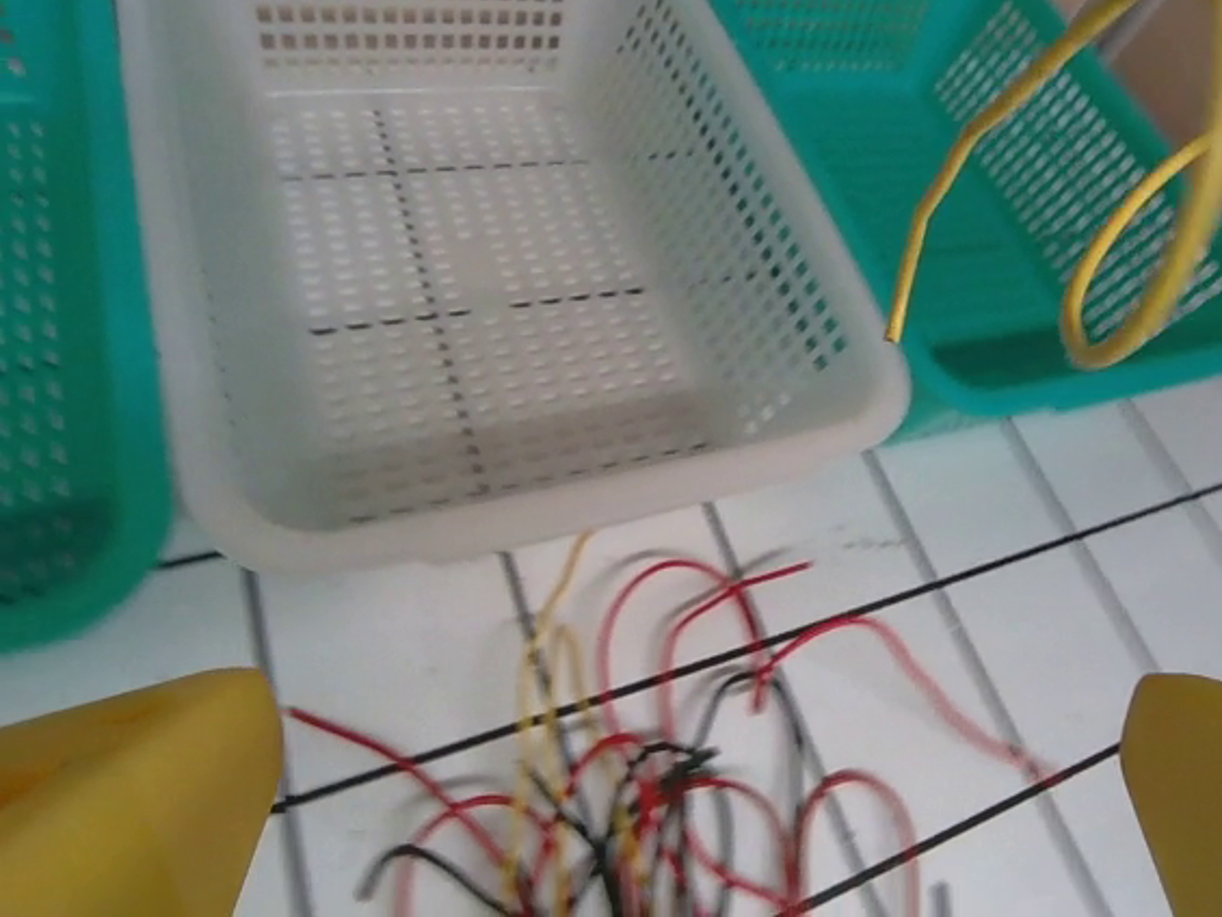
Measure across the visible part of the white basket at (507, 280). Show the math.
Real span ≈ 26.6 cm
Edge pixels: (148, 242), (793, 155)
Span in the image = √((793 − 148)² + (242 − 155)²) = 651 px
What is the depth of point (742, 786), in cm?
34.7
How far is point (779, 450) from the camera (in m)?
0.31
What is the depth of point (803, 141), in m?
0.41
